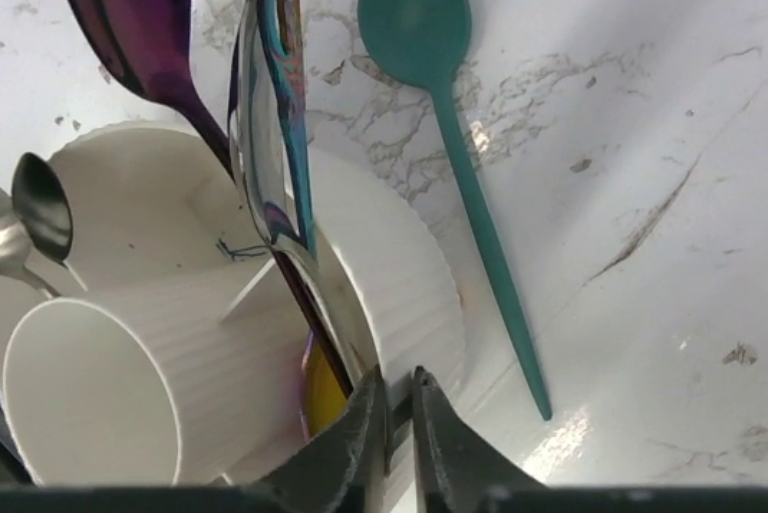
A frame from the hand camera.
Q1. For my depth test, please say which of the silver utensil at [38, 191] and the teal spoon at [414, 5] is the farther object.
A1. the teal spoon

Q2. Looking at this picture, how long is the silver utensil at [38, 191]?
A2. 2.9 cm

